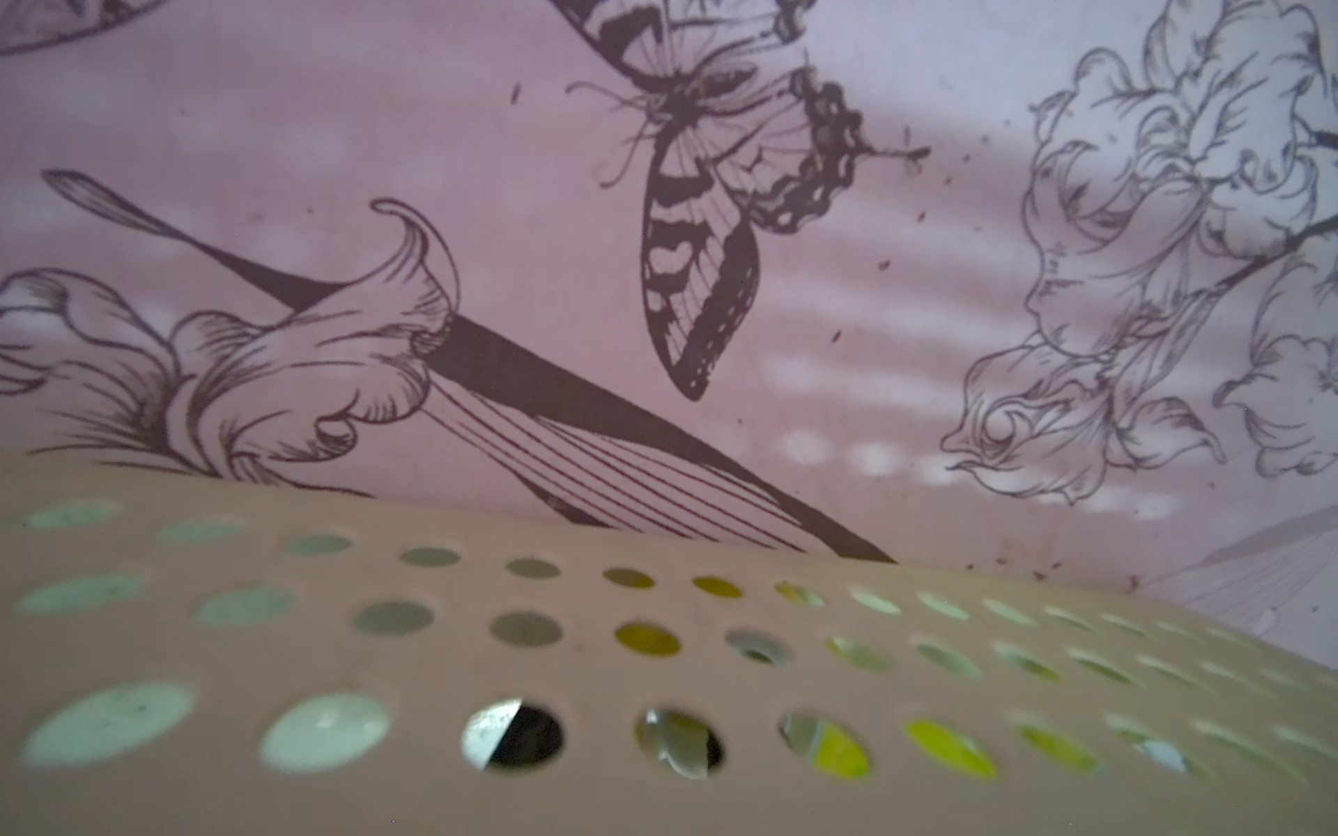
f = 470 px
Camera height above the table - 9cm
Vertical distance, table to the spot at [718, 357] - 0cm
